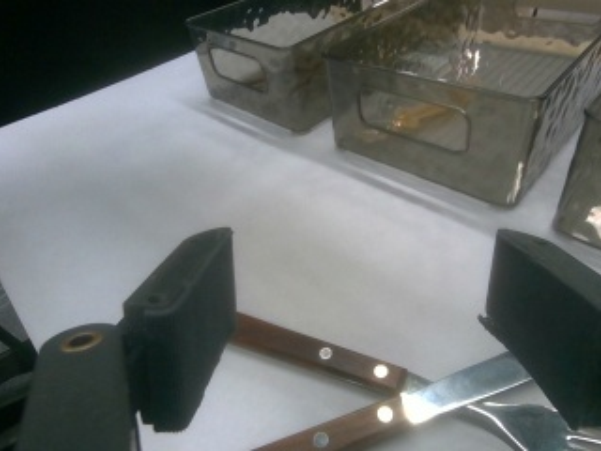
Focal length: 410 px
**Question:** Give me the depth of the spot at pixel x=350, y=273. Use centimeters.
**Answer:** 23.7

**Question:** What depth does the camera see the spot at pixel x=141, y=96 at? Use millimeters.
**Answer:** 477

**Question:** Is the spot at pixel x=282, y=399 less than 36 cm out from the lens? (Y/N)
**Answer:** Y

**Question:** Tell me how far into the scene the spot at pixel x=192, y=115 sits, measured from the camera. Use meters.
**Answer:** 0.424

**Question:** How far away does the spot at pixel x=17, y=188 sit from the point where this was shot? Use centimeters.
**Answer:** 36.7

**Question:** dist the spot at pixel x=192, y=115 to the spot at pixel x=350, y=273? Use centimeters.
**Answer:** 27.2

